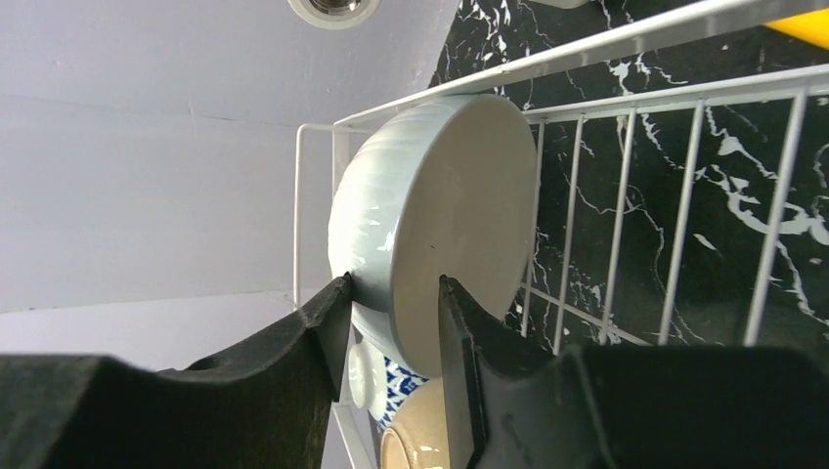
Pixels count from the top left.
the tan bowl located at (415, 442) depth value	0.215 metres
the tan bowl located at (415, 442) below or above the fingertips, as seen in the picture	below
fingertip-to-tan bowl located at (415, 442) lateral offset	right: 0.008 metres
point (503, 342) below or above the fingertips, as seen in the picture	below
